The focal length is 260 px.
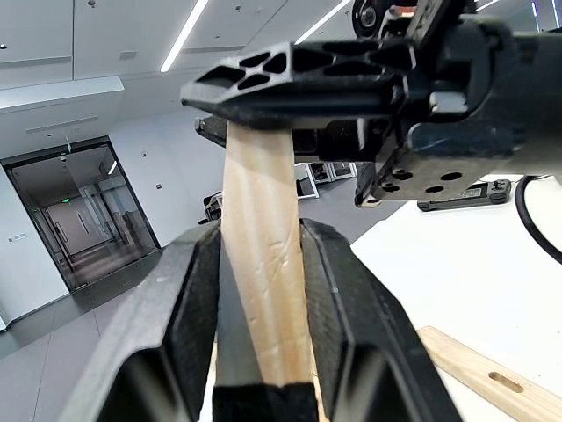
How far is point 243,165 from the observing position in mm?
93

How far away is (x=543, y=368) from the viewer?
251 mm

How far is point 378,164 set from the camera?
0.385 ft

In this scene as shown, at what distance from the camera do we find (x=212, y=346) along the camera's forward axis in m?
0.078

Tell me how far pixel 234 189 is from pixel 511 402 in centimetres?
30.1

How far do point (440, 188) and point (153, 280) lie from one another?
4.30 inches

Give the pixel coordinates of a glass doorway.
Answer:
[89,236]

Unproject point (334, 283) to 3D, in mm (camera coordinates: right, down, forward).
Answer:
(14, 15, 63)

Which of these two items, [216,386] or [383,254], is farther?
[383,254]

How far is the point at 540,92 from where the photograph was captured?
9.1 centimetres

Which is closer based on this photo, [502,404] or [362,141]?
[362,141]

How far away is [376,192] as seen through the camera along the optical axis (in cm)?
12.2

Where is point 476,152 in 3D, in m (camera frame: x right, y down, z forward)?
(0.063, -0.021, 0.084)

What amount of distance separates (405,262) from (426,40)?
0.481m

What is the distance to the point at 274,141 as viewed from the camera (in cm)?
9.4

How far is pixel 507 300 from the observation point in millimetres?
337

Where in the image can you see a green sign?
(68, 200)

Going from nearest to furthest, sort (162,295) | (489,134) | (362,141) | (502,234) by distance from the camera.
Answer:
1. (162,295)
2. (489,134)
3. (362,141)
4. (502,234)
